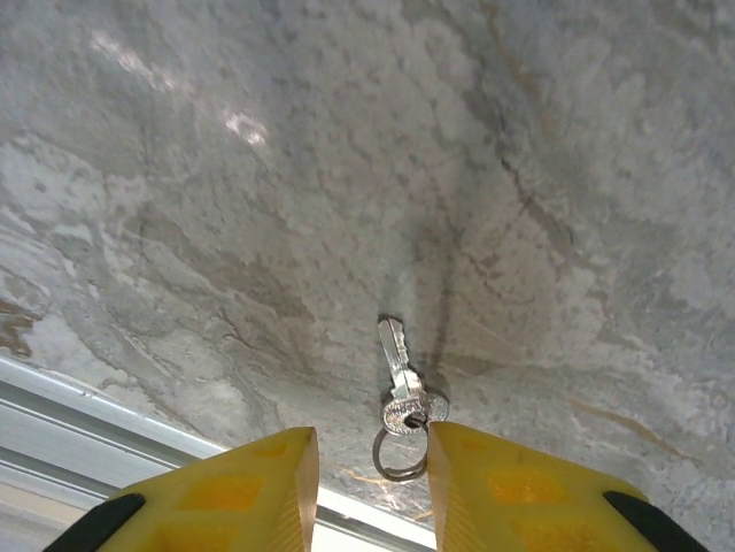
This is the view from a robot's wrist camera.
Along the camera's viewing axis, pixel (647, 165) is 7.0 centimetres out.
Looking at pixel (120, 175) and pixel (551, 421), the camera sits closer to pixel (120, 175).
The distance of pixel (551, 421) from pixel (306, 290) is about 6.5 centimetres.
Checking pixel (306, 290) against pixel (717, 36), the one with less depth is pixel (717, 36).
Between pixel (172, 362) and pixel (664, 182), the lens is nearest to pixel (664, 182).
